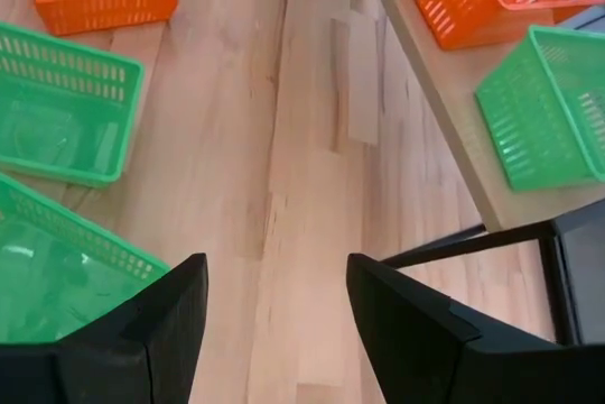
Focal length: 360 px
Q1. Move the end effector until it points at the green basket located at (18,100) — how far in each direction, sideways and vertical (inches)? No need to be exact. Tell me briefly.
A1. Roughly 9 inches left and 1 inch up.

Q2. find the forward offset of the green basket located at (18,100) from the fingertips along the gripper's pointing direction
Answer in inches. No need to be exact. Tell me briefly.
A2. Roughly 9 inches ahead of the tips.

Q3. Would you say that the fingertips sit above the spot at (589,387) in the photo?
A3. Yes.

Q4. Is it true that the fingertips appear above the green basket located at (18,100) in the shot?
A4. No.

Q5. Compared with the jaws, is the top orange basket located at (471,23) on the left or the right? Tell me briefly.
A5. Right.

